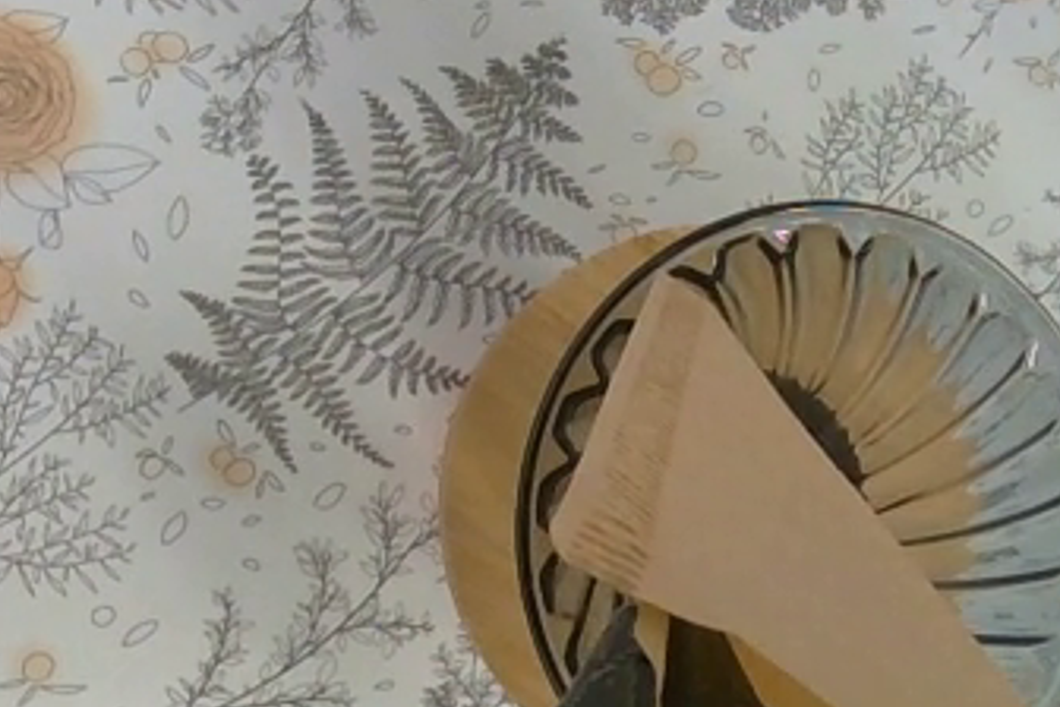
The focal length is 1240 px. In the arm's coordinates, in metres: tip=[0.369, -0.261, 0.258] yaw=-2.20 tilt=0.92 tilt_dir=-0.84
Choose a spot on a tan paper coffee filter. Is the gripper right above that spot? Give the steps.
Tan paper coffee filter: at (787, 598)
Going straight down, the gripper lands at: (464, 555)
Error right in the image ≈ 0.014 m
Error up in the image ≈ 0.006 m, after correcting for the viewing angle (in raw pixels, the point is below the landing spot)
Image right, in the arm's axes = (cos(yaw), sin(yaw)) = (cos(-2.20), sin(-2.20)) = (-0.589, -0.808)
Image up, in the arm's axes = (-sin(yaw), cos(yaw)) = (0.808, -0.589)
Move = error right · image right + error up · image up = 0.014 · (-0.589, -0.808) + 0.006 · (0.808, -0.589) = (-0.003, -0.015) m
Target = tip + move = (0.369, -0.261) + (-0.003, -0.015) = (0.366, -0.276) m
Length of the move = √((-0.003)² + (-0.015)²) = 0.015 m
Lined up (within 0.02 m)? 0.015 < 0.02, so yes
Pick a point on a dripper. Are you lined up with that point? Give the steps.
Dripper: at (944, 408)
Going straight down, the gripper lands at: (464, 555)
Error right in the image ≈ 0.074 m
Error up in the image ≈ 0.034 m
Image right, in the arm's axes = (cos(yaw), sin(yaw)) = (cos(-2.20), sin(-2.20)) = (-0.589, -0.808)
Image up, in the arm's axes = (-sin(yaw), cos(yaw)) = (0.808, -0.589)
Move = error right · image right + error up · image up = 0.074 · (-0.589, -0.808) + 0.034 · (0.808, -0.589) = (-0.016, -0.080) m
Target = tip + move = (0.369, -0.261) + (-0.016, -0.080) = (0.353, -0.341) m
Length of the move = √((-0.016)² + (-0.080)²) = 0.082 m
Lined up (within 0.02 m)? 0.082 ≥ 0.02, so no
